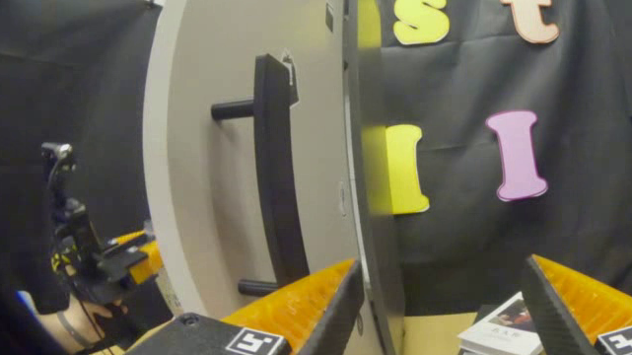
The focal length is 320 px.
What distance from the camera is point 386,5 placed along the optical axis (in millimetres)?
848

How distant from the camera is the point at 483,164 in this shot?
0.764 meters

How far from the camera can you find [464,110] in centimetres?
78.5

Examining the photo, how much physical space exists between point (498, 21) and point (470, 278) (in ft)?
2.948

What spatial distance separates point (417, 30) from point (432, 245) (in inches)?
28.59

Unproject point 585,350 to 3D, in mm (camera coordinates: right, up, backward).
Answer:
(64, -59, -51)

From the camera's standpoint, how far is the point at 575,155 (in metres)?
0.648

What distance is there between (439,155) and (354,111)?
0.500 metres

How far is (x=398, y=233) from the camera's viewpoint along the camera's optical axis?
2.831 feet

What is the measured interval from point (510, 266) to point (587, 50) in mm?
796

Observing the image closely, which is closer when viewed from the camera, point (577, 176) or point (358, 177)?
point (358, 177)

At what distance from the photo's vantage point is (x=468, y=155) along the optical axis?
781mm

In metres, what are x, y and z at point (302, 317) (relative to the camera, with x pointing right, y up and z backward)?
(-0.009, -0.057, -0.107)

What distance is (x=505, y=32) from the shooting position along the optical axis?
2.362 feet

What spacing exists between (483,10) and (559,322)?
102.2 cm

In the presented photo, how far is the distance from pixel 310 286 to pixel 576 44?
101.5 centimetres

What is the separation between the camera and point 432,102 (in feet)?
2.719

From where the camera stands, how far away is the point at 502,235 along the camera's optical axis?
752mm

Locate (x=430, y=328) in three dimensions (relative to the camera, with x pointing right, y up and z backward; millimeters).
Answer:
(269, -487, -752)

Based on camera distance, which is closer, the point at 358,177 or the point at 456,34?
the point at 358,177

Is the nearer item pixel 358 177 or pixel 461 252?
pixel 358 177
